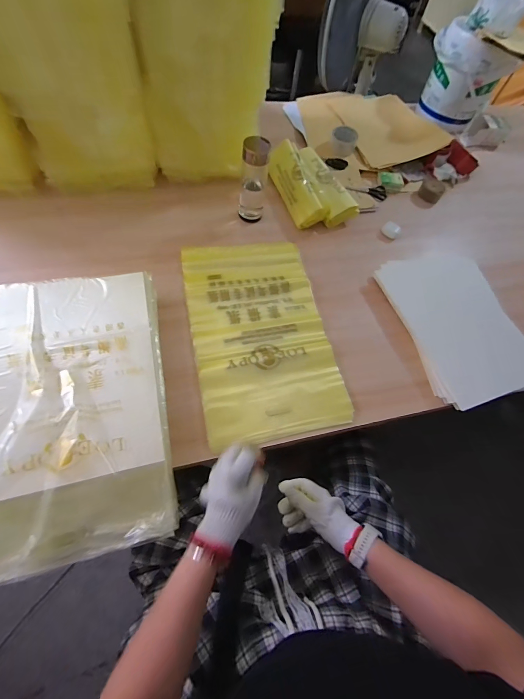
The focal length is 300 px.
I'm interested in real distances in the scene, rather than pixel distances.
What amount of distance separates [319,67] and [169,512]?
146.6 cm

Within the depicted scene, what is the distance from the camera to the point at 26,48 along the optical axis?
0.565 metres

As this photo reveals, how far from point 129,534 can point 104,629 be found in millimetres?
949

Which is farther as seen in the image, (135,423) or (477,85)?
(477,85)

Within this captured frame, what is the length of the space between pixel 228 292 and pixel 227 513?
1.509ft

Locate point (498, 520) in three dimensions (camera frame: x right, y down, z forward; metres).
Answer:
(1.139, 0.824, 1.457)

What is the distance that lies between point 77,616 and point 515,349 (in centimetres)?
152.6

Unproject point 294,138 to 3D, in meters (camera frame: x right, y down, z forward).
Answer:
(0.112, -0.723, 1.035)

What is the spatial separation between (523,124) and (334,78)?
0.731 m

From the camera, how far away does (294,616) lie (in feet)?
1.305

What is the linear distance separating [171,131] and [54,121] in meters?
0.256

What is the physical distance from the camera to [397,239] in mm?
849

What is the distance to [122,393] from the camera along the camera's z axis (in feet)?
1.655

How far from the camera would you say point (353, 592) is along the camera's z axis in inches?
17.47

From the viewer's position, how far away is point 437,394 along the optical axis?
0.640 m

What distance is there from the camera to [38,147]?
0.718m

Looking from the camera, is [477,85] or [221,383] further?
[477,85]

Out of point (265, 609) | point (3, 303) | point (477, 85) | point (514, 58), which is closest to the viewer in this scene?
point (265, 609)

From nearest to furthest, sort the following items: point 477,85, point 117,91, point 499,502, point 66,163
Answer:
point 117,91, point 66,163, point 477,85, point 499,502

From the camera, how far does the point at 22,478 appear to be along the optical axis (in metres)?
0.426

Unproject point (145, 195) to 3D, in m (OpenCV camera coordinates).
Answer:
(-0.320, -0.425, 0.834)

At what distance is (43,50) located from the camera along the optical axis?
57.2cm

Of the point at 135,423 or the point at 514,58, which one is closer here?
the point at 135,423
